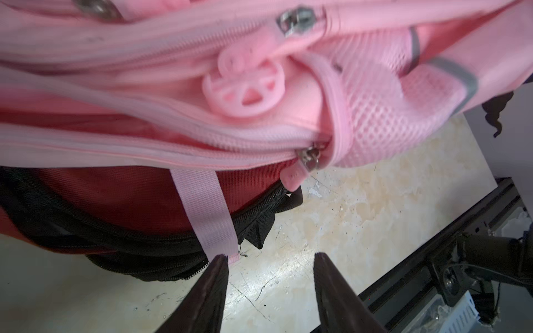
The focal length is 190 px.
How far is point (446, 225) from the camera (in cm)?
34.8
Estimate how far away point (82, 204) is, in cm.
11.7
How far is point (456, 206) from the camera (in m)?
0.371
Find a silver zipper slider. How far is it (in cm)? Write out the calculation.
Position in the image: (297, 21)
Edges: (279, 27), (315, 15)
Apparent span = √((315 - 279)² + (27 - 15)²) = 38 px
True span ≈ 1.6 cm
Depth = focal length · true span / apparent span = 190 · 1.6 / 38 = 8.0 cm
